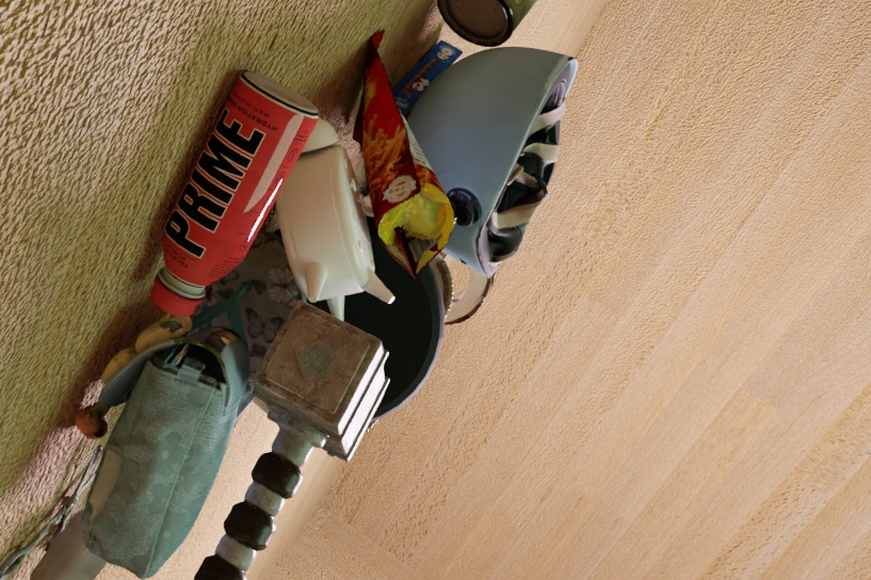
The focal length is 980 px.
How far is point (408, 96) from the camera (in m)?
1.104
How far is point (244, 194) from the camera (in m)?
0.654
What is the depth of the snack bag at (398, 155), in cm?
88.3
